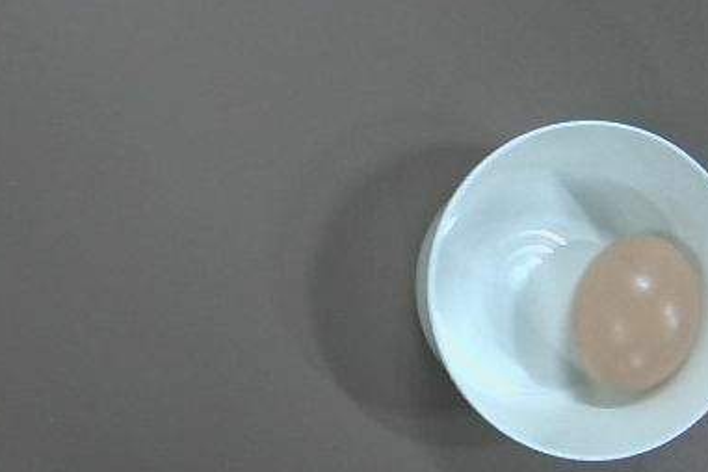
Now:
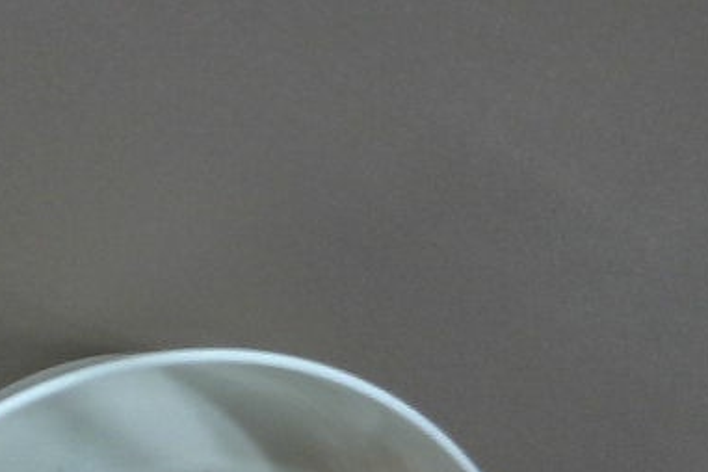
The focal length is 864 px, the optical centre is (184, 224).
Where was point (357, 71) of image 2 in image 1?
[668, 59]
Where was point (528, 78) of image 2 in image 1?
out of view
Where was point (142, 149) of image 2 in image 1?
[566, 77]
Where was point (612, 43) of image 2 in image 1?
out of view
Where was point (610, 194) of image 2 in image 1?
out of view
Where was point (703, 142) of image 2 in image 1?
out of view
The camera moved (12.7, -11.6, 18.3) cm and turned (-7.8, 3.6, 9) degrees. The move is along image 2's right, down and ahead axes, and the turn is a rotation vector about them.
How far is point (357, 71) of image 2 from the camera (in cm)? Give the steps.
Match in image 1: (668, 59)
Lens distortion: small
Corrected for the turn = (668, 59) rotated by (7.8, -3.6, -9) degrees = (577, -131)
Parallax in x = 577 - 357 = 220 px
Pixels from centre = 577 - 184 = 393 px
Depth = (focal length * move right - pixels from centre * move ahead) / parallax = (864 * 12.7 - 393 * 18.3) / 220 = (10972.8 - 7191.9) / 220 = 3780.9 / 220 = 17.2 cm
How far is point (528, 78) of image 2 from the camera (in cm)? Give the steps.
Match in image 1: out of view, so can't triangulate
Depth ≈ 17.9 cm
